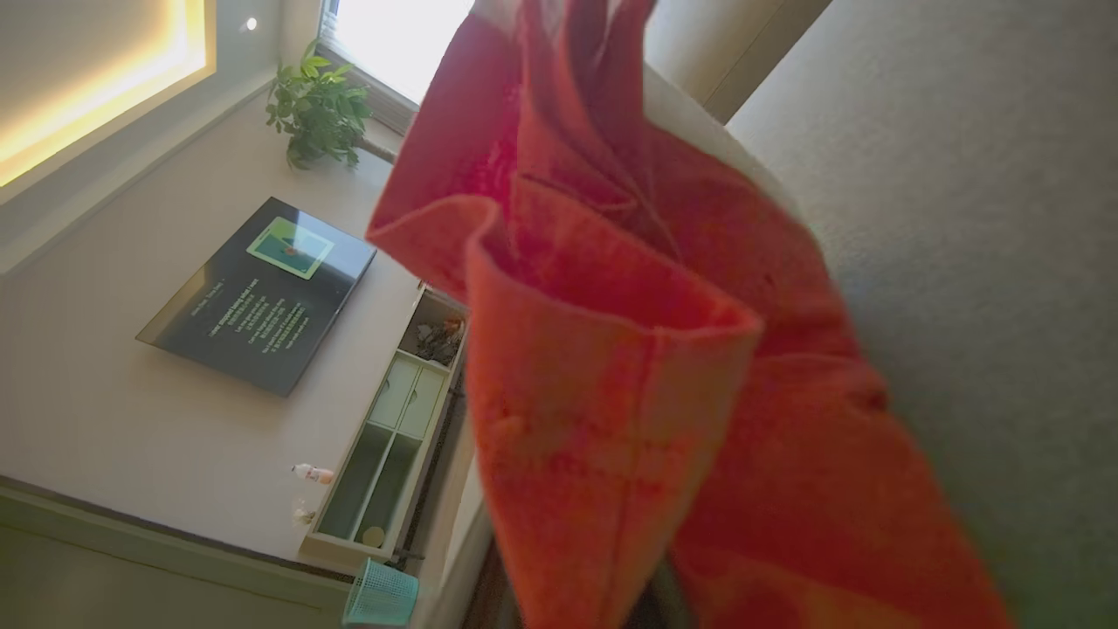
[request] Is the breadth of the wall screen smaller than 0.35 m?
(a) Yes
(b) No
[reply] (b)
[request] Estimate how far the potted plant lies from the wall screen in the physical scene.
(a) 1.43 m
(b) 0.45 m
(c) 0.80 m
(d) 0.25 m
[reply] (a)
